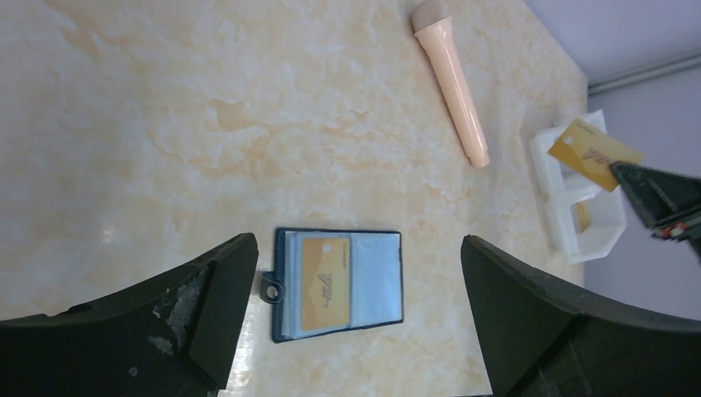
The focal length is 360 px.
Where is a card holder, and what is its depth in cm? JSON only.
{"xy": [331, 289], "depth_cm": 34.9}
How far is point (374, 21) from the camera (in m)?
0.43
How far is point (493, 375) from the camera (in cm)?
11.3
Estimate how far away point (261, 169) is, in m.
0.33
